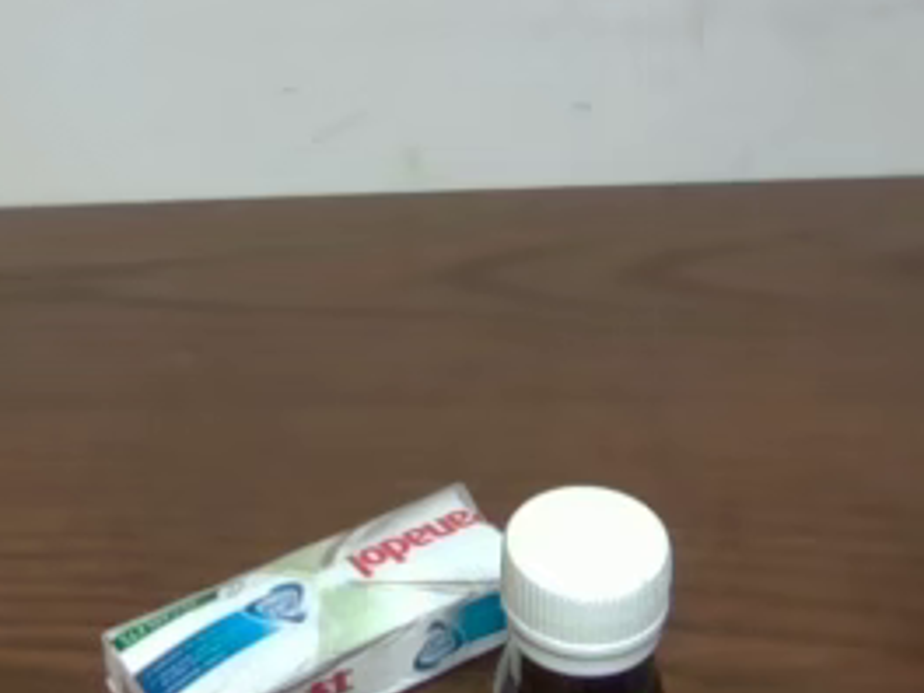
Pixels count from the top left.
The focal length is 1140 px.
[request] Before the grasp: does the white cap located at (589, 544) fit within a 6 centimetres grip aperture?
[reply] Yes
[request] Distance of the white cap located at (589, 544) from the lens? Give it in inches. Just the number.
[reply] 7.7
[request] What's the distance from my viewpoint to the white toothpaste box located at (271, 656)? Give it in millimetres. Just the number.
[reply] 289
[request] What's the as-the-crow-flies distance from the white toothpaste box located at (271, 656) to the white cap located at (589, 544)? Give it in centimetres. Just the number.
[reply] 12.0
